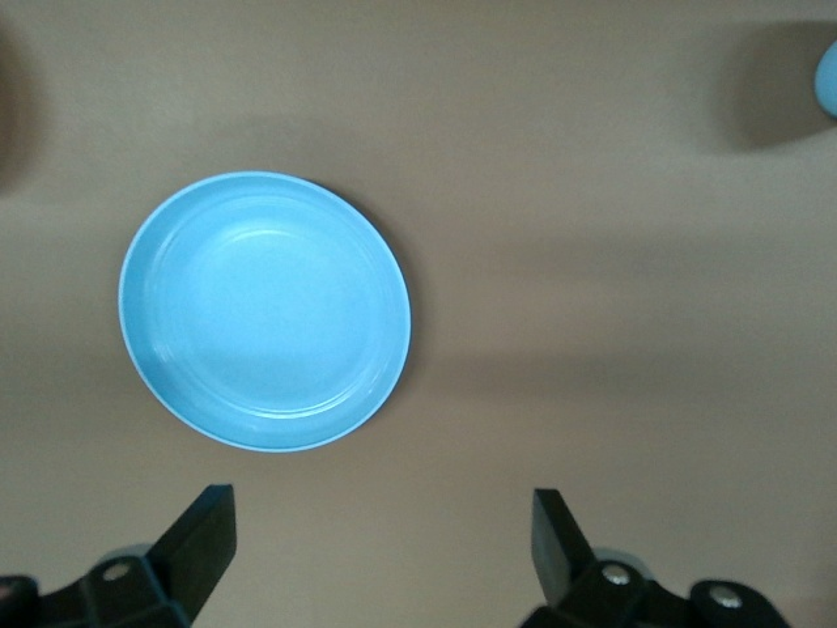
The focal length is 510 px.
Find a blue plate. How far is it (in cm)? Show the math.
Pixel: (266, 306)
Opposite edges: (119, 311), (408, 311)
Size in pixels = 408 - 119 = 289 px
Actual size ≈ 19.8 cm
Distance = focal length * actual size / size in pixels = 510 * 19.8 / 289 = 34.9 cm
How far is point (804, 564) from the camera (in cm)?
42.7
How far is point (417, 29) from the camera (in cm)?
31.7
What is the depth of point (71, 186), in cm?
34.3
